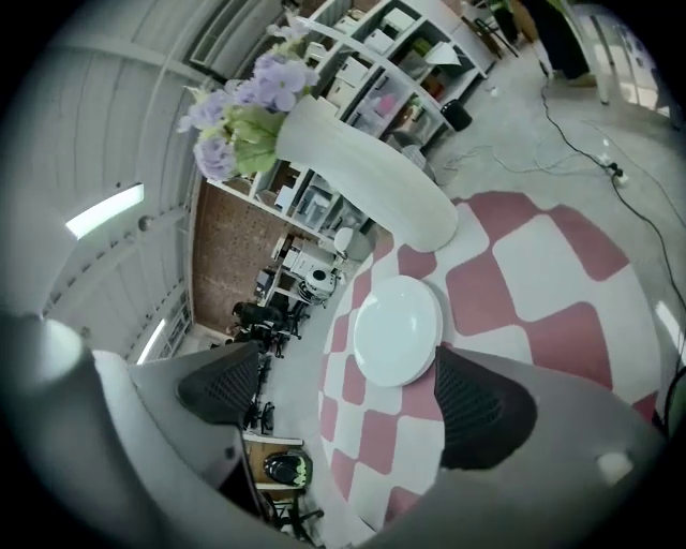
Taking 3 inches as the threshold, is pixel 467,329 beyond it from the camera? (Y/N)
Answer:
Y.
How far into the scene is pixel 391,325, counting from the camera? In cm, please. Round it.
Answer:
Around 21 centimetres.
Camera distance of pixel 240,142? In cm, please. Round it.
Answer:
Somewhere near 10 centimetres.
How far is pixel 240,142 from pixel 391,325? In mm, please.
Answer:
Around 266 millimetres.
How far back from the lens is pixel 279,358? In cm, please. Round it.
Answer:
316 centimetres from the camera.
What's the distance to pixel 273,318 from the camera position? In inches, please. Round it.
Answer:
Its depth is about 91 inches.
